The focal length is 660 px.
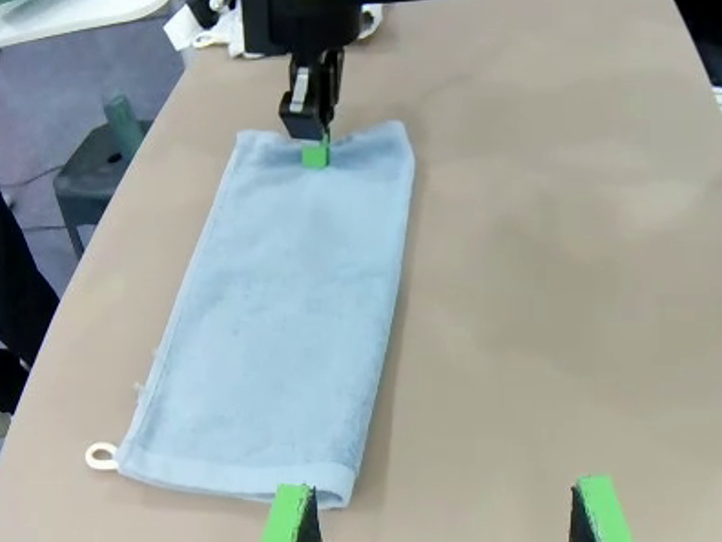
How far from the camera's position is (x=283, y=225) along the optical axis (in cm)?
55.4

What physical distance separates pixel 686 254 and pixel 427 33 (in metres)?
0.410

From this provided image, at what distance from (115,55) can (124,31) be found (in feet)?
0.708

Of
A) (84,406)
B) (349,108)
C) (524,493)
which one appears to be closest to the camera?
(524,493)

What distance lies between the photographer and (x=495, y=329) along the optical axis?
464 mm

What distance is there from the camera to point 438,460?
0.404 meters

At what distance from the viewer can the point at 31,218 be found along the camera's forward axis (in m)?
2.014

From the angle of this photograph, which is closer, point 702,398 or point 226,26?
point 702,398

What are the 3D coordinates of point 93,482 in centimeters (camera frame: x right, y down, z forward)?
(-19.0, 14.2, 42.2)

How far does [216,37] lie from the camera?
2.602 feet

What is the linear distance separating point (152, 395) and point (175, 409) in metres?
0.024

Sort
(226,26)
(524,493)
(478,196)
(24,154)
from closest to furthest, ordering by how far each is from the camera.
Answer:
(524,493) → (478,196) → (226,26) → (24,154)

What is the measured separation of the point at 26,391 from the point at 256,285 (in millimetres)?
207

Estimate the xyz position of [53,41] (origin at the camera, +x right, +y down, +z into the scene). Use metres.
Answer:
(-1.500, -1.124, 2.854)

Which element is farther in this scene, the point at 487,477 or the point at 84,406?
the point at 84,406

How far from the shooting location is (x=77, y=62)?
265.6 cm

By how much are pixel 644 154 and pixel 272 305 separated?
1.191 ft

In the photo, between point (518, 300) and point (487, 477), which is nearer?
point (487, 477)

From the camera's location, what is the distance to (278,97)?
686 millimetres

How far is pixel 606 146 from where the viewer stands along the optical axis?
0.583 meters

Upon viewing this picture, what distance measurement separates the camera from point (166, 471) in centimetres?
41.9

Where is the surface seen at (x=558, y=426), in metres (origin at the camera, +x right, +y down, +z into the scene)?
(0.128, 0.100, 0.409)

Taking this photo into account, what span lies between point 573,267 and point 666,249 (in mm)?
83
